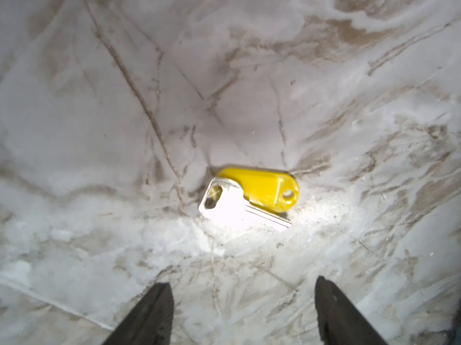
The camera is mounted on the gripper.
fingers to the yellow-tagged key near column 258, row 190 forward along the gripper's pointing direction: 5 cm
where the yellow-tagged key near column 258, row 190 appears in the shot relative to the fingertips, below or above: above
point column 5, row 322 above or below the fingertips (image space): below
